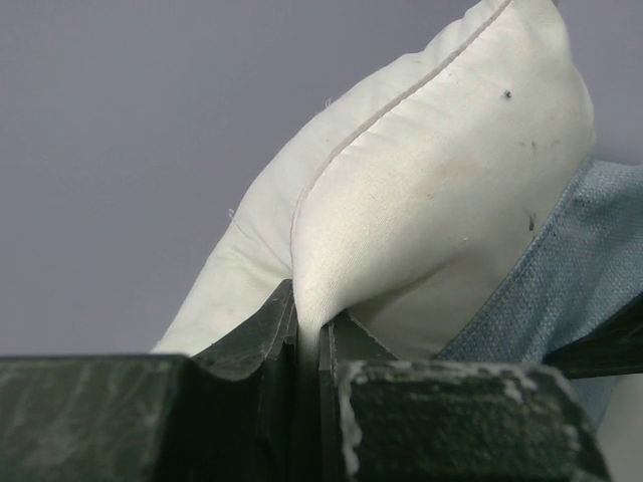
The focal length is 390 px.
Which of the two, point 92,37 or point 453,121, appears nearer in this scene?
point 453,121

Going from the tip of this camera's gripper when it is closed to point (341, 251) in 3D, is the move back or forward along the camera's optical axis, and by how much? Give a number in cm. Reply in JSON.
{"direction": "back", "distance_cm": 3.3}

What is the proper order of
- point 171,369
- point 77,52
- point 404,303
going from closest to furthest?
1. point 171,369
2. point 404,303
3. point 77,52

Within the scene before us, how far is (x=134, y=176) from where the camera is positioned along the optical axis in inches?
19.54

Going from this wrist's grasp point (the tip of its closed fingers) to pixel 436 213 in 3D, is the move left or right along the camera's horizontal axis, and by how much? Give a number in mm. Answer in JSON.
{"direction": "right", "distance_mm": 43}

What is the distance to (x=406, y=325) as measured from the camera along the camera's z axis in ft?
0.478

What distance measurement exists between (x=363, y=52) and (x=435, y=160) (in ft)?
1.729

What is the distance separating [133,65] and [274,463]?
488 millimetres

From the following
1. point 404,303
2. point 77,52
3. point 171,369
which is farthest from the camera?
point 77,52

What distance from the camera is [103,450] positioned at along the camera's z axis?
0.096ft

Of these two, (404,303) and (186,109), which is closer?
(404,303)

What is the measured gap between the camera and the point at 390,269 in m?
0.126

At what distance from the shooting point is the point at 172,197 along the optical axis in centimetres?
53.4

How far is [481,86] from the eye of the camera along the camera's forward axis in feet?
0.530

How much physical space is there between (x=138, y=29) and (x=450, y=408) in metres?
0.513

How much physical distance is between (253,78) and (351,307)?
0.470 meters

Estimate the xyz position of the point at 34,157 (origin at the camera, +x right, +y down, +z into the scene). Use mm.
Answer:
(-325, -95, 430)

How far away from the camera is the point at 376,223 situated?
125mm

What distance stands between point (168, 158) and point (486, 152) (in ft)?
1.488

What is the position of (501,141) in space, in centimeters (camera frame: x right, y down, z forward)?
(7.0, -4.0, 15.5)

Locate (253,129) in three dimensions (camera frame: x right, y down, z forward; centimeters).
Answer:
(-10.2, -16.0, 55.1)

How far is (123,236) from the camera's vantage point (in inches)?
20.64

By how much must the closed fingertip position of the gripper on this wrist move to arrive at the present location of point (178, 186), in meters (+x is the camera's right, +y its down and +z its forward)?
(-0.197, -0.093, 0.382)

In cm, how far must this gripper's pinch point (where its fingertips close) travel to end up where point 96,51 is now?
42.1

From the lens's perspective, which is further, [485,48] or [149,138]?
[149,138]

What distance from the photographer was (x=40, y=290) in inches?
19.54

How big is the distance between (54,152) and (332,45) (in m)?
0.386
